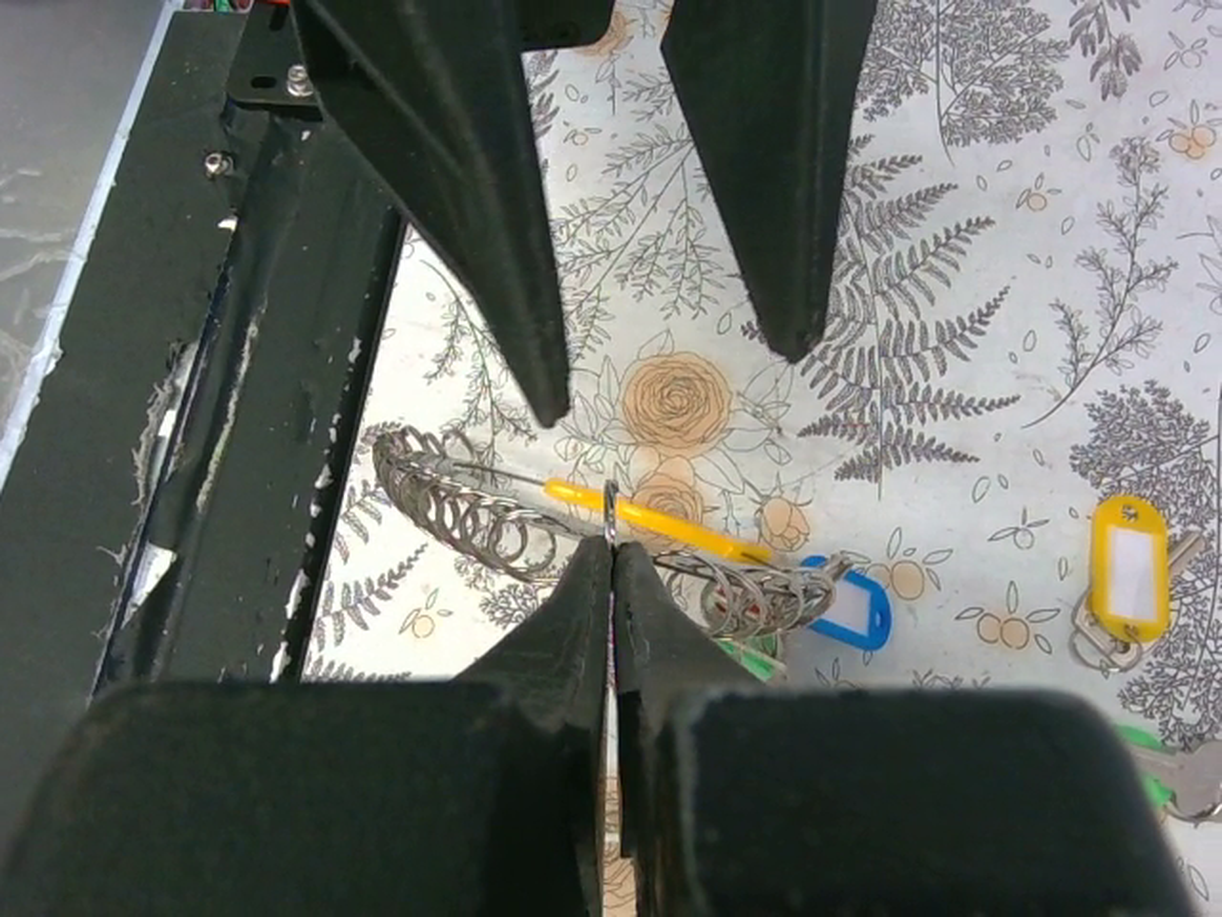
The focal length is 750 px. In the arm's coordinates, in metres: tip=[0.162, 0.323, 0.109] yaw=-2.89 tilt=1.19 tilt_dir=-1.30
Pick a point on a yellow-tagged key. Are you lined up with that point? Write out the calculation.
Yellow-tagged key: pixel (1131, 577)
Spot straight below the gripper: (636, 619)
Offset right in the image ≈ 0.158 m
Offset up in the image ≈ 0.011 m
Image right, in the arm's axes = (cos(yaw), sin(yaw)) = (cos(-2.89), sin(-2.89)) = (-0.969, -0.249)
Image up, in the arm's axes = (-sin(yaw), cos(yaw)) = (0.249, -0.969)
Move = offset right × image right + offset up × image up = 0.158 × (-0.969, -0.249) + 0.011 × (0.249, -0.969) = (-0.150, -0.050) m
Goal = tip + move = (0.162, 0.323) + (-0.150, -0.050) = (0.012, 0.273) m
Length of the move = √((-0.150)² + (-0.050)²) = 0.158 m
Lined up (within 0.02 m)? 0.158 ≥ 0.02, so no
